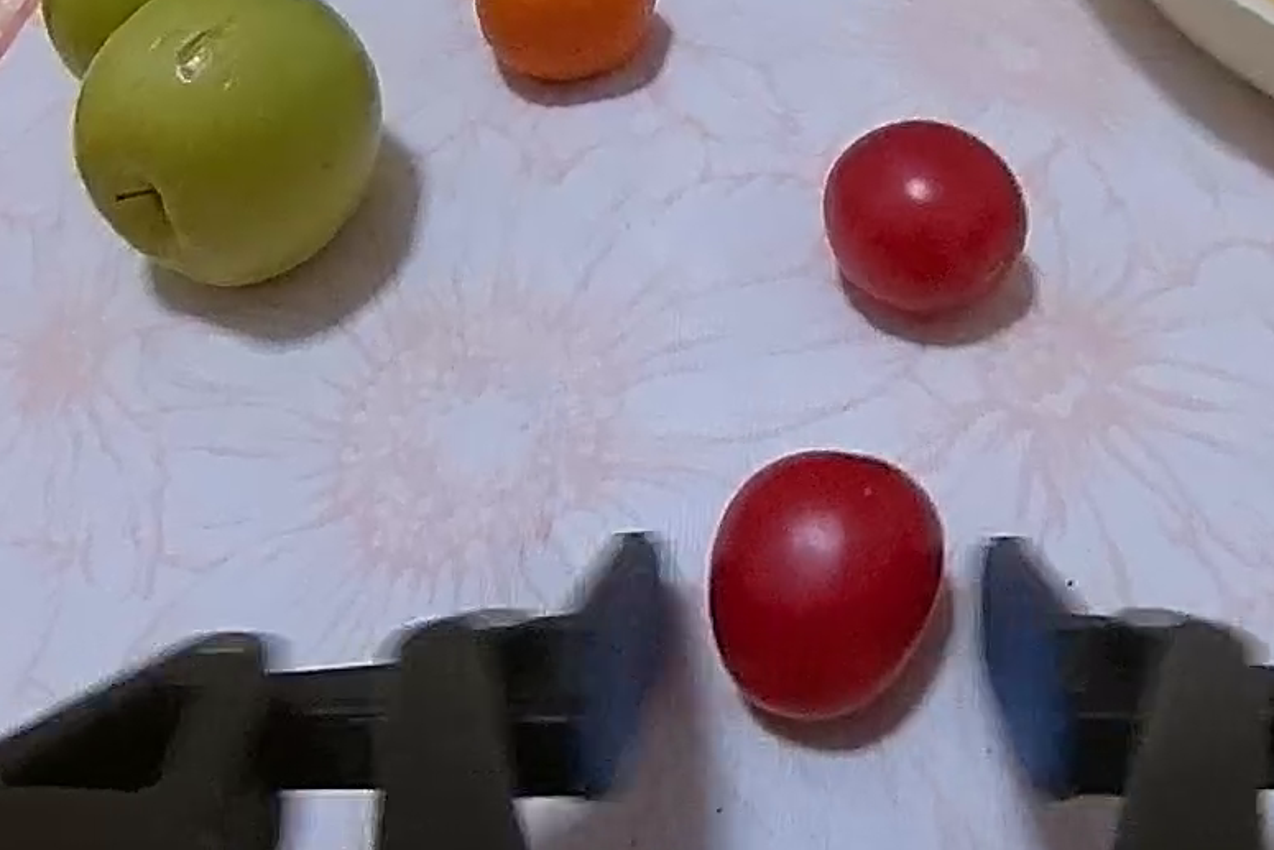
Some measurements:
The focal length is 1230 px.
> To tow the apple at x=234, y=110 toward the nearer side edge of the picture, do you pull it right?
no
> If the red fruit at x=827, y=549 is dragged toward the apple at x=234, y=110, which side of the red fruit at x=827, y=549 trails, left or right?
right
